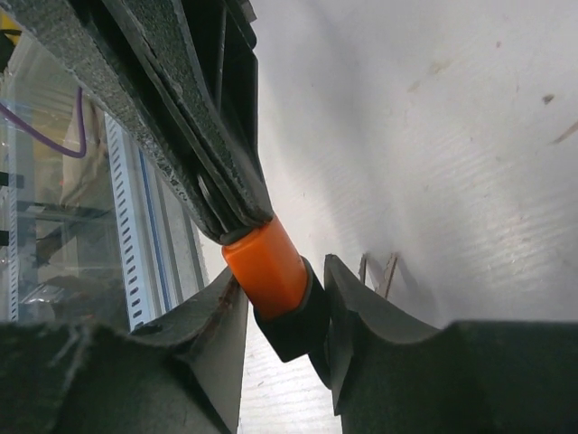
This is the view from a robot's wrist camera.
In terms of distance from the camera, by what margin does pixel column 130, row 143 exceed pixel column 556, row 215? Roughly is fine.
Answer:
24 cm
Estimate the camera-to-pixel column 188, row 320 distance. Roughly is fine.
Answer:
8 cm
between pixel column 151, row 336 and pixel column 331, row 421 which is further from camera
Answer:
pixel column 331, row 421
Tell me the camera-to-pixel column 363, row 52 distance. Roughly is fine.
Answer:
21 cm
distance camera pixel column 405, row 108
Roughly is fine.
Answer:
19 cm
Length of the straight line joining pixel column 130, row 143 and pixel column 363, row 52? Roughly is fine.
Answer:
28 cm
